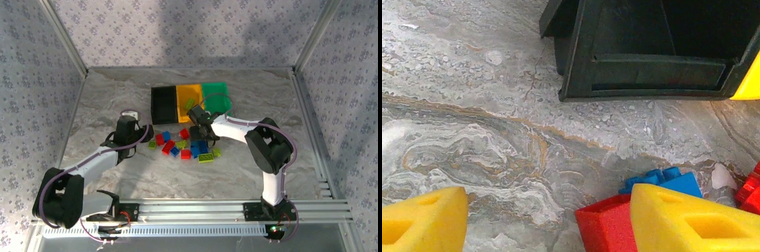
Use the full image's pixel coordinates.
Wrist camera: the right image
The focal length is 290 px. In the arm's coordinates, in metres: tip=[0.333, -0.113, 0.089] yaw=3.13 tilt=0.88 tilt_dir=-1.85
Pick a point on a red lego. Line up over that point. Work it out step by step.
Red lego: pixel (606, 233)
Where the gripper would land: (505, 205)
Error right in the image ≈ 0.044 m
Error up in the image ≈ -0.012 m
Image right, in the arm's axes = (cos(yaw), sin(yaw)) = (cos(3.13), sin(3.13)) = (-1.000, 0.012)
Image up, in the arm's axes = (-sin(yaw), cos(yaw)) = (-0.012, -1.000)
Move = error right × image right + error up × image up = 0.044 × (-1.000, 0.012) + (-0.012) × (-0.012, -1.000) = (-0.044, 0.013) m
Target = tip + move = (0.333, -0.113) + (-0.044, 0.013) = (0.289, -0.100) m
Length of the move = √((-0.044)² + 0.013²) = 0.046 m
Lined up before the move (within 0.02 m)? 0.046 ≥ 0.02, so no
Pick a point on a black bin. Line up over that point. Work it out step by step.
Black bin: pixel (651, 10)
Where the gripper would land: (505, 205)
Error right in the image ≈ 0.109 m
Error up in the image ≈ 0.148 m
Image right, in the arm's axes = (cos(yaw), sin(yaw)) = (cos(3.13), sin(3.13)) = (-1.000, 0.012)
Image up, in the arm's axes = (-sin(yaw), cos(yaw)) = (-0.012, -1.000)
Move = error right × image right + error up × image up = 0.109 × (-1.000, 0.012) + 0.148 × (-0.012, -1.000) = (-0.111, -0.147) m
Target = tip + move = (0.333, -0.113) + (-0.111, -0.147) = (0.222, -0.260) m
Length of the move = √((-0.111)² + (-0.147)²) = 0.184 m
Lined up before the move (within 0.02 m)? 0.184 ≥ 0.02, so no
